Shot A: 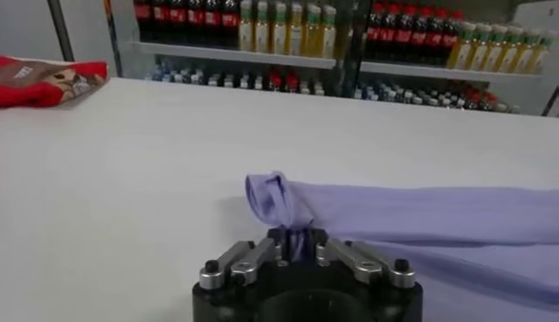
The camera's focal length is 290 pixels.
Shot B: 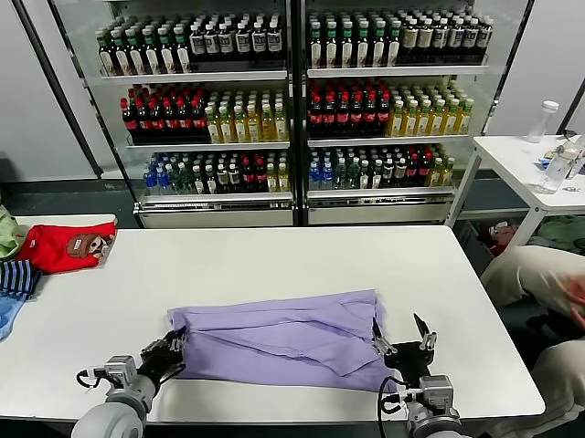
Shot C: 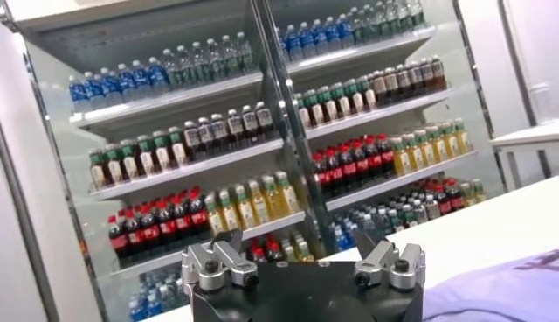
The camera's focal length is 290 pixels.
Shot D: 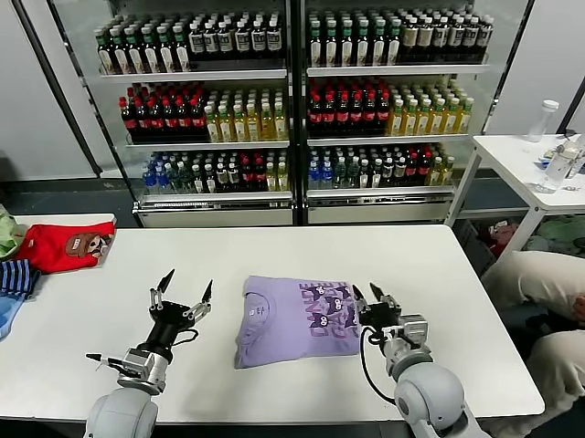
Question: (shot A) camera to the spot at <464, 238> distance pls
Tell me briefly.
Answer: Close to 24.8 cm.

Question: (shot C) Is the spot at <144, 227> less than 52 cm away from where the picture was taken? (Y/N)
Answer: N

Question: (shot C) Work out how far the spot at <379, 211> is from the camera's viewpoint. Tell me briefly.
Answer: Around 145.2 cm.

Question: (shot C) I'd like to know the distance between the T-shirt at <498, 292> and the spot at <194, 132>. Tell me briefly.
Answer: 125.3 cm

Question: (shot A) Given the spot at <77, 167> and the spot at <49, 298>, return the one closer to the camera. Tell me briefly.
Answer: The spot at <49, 298>, it seems.

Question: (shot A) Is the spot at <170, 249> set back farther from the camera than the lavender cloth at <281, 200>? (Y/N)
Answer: N

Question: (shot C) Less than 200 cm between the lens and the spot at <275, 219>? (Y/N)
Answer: Y

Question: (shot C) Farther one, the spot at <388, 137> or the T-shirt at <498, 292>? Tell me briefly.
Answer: Probably the spot at <388, 137>.

